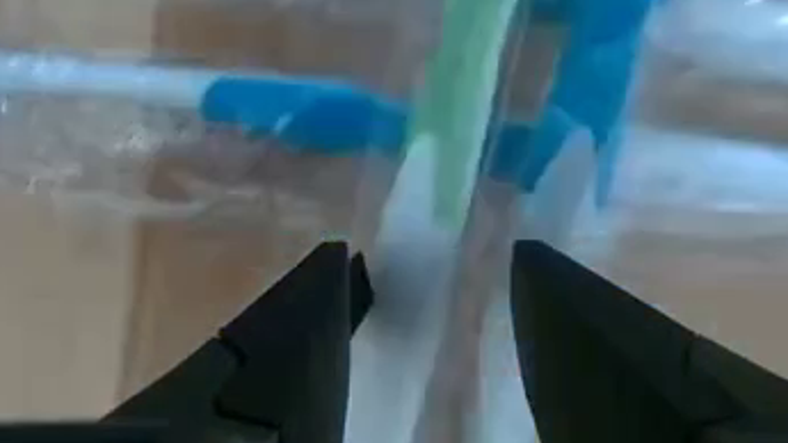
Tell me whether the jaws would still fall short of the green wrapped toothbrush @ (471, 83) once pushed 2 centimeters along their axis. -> No
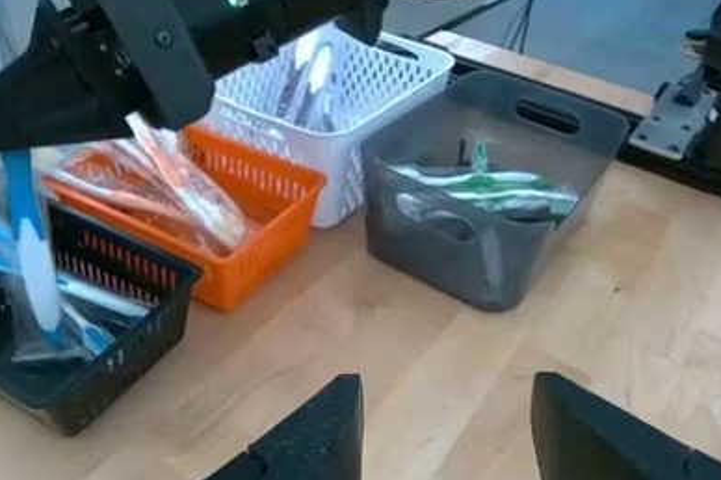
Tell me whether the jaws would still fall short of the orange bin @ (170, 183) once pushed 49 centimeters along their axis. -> No
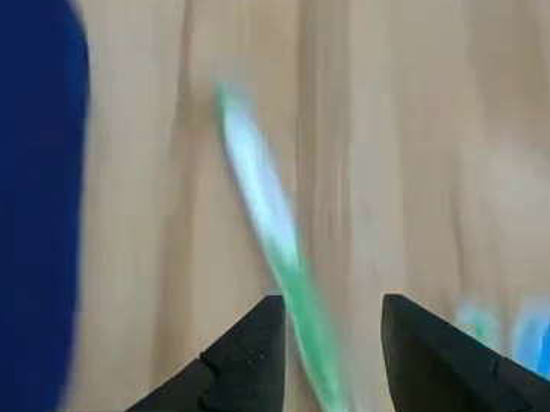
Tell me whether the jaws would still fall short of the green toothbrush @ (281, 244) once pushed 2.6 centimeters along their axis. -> Yes
